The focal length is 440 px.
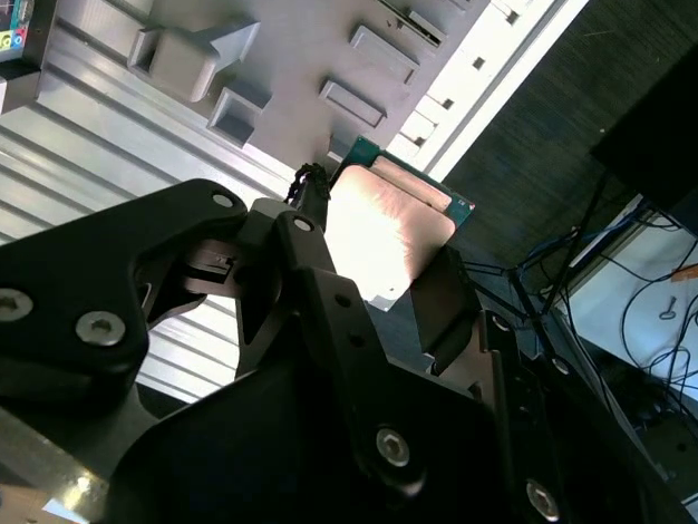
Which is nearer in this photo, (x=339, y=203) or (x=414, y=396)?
(x=414, y=396)

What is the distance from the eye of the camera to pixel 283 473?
62 millimetres

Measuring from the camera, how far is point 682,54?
3.596ft

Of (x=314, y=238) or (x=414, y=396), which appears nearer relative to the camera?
(x=414, y=396)

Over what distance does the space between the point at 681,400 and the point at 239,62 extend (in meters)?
1.95

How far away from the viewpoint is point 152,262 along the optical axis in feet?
0.28

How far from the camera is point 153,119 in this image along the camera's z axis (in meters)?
0.39

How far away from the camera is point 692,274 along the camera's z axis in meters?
1.30

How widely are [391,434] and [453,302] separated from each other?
74mm

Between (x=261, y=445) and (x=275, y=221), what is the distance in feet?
0.20

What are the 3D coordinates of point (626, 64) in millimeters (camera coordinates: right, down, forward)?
(708, -506, 1111)

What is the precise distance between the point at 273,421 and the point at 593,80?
4.409 feet

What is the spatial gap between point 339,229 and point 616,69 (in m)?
1.29

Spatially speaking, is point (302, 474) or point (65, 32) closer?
point (302, 474)

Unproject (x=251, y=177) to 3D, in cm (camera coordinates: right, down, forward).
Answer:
(-9.3, -8.0, 42.0)

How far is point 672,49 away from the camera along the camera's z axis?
42.98 inches

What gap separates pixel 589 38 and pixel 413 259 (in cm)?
122.3

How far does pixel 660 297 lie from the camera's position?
135.0cm

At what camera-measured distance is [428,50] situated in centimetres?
34.6

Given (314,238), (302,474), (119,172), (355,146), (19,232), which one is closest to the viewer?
(302,474)

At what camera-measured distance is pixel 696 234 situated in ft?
3.15

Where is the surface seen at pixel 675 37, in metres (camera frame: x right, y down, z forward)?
(0.807, -0.556, 1.076)

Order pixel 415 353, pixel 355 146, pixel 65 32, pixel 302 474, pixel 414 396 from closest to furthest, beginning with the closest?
pixel 302 474 < pixel 414 396 < pixel 355 146 < pixel 65 32 < pixel 415 353
